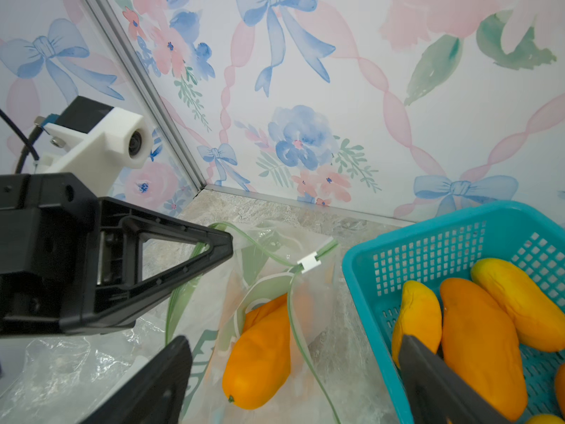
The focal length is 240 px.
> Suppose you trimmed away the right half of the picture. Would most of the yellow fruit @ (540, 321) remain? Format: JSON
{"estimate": "no"}
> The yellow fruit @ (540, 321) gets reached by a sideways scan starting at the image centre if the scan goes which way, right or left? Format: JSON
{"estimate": "right"}
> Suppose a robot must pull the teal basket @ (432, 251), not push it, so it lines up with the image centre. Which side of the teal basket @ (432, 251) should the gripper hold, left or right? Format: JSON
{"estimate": "left"}
